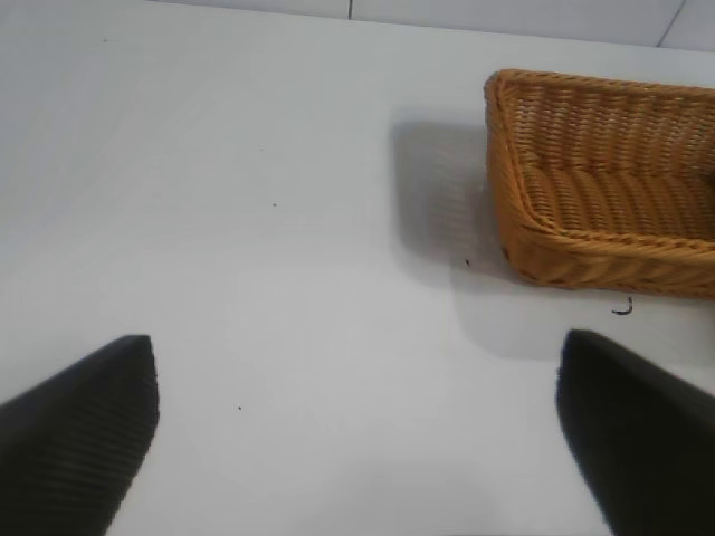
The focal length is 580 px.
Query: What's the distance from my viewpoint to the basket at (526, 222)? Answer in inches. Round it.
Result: It's about 14 inches away.
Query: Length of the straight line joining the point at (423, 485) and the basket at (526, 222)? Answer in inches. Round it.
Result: ~6 inches
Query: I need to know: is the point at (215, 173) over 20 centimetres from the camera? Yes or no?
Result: yes
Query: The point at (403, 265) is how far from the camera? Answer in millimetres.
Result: About 411 millimetres.
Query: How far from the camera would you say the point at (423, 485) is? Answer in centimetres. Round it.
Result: 31 centimetres from the camera.
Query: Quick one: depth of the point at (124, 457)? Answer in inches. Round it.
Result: I'd estimate 4 inches.
